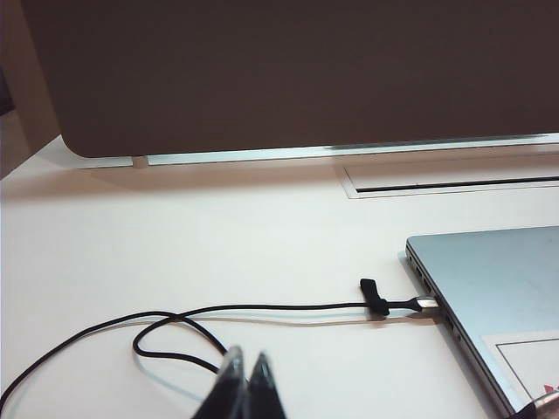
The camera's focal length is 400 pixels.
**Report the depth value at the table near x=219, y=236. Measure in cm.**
Approximately 44.1 cm.

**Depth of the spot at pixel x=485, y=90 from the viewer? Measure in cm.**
Approximately 59.6 cm.

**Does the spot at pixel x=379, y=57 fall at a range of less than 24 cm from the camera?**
No.

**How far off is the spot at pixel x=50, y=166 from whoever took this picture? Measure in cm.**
Approximately 65.1 cm.

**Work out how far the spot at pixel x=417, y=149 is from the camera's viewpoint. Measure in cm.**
Approximately 65.8 cm.

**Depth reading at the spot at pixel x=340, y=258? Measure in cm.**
Approximately 39.6 cm.

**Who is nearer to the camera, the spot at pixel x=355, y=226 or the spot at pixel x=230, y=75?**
The spot at pixel x=355, y=226.

